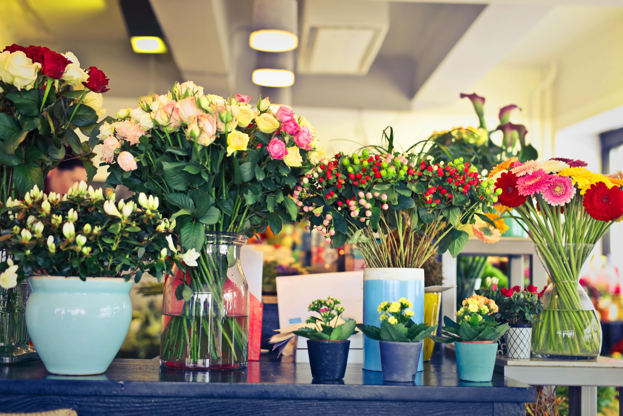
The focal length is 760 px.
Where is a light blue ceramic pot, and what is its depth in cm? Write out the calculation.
Position in the image: (77, 322)
Edge pixels: (28, 332), (131, 310)
Size in the image = √((131 − 28)² + (332 − 310)²) = 105 px
True size ≈ 17.5 cm
Distance = focal length × true size / size in the image = 760 × 17.5 / 105 = 126.7 cm
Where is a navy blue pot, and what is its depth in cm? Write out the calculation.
Position in the image: (327, 358)
Edge pixels: (312, 339), (342, 378)
Size in the image = √((342 − 312)² + (378 − 339)²) = 49 px
True size ≈ 8.5 cm
Distance = focal length × true size / size in the image = 760 × 8.5 / 49 = 131.8 cm
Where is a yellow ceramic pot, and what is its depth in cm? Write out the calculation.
Position in the image: (431, 319)
Edge pixels: (427, 360), (433, 292)
Size in the image = √((433 − 427)² + (360 − 292)²) = 68 px
True size ≈ 14.6 cm
Distance = focal length × true size / size in the image = 760 × 14.6 / 68 = 163.2 cm
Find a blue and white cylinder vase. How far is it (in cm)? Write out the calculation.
Position in the image: (389, 292)
Edge pixels: (370, 370), (399, 267)
Size in the image = √((399 − 370)² + (370 − 267)²) = 107 px
True size ≈ 19.8 cm
Distance = focal length × true size / size in the image = 760 × 19.8 / 107 = 140.6 cm
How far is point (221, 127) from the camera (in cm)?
136.0
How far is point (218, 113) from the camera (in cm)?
135.4
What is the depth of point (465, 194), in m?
1.425
